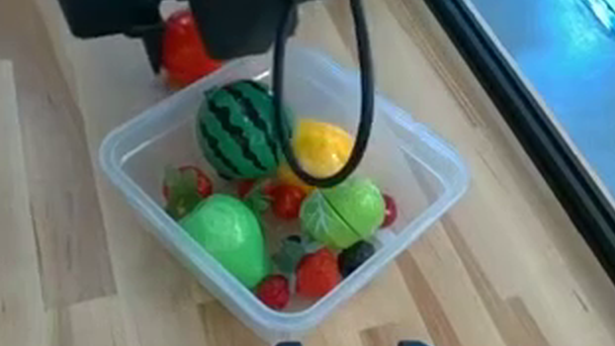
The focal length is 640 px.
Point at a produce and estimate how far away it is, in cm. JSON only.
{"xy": [226, 228], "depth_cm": 37.2}
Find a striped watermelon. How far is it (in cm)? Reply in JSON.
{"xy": [238, 141], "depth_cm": 39.3}
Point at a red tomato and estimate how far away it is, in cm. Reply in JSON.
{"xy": [186, 60], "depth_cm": 47.4}
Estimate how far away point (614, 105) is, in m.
2.017
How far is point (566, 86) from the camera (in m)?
2.043
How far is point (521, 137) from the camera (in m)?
0.512
